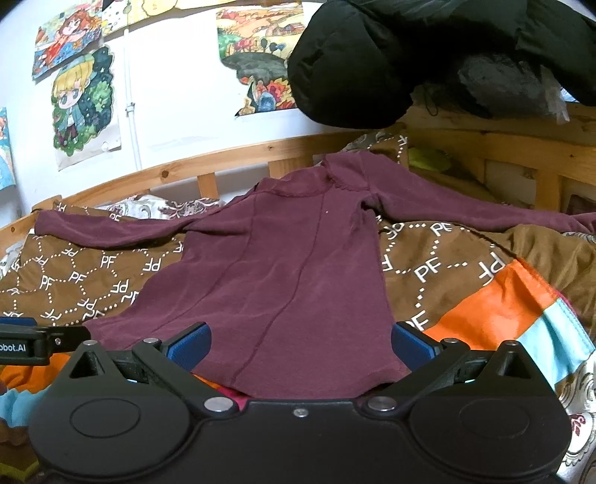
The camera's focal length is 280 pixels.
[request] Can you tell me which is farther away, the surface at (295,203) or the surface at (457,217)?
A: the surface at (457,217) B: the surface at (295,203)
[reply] B: the surface at (295,203)
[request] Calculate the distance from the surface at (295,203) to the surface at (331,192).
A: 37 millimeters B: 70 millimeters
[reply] B: 70 millimeters
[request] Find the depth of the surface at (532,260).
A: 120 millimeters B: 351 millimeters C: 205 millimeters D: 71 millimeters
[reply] C: 205 millimeters
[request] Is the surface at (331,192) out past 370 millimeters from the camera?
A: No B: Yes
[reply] B: Yes
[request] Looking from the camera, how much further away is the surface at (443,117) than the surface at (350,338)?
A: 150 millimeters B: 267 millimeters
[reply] B: 267 millimeters
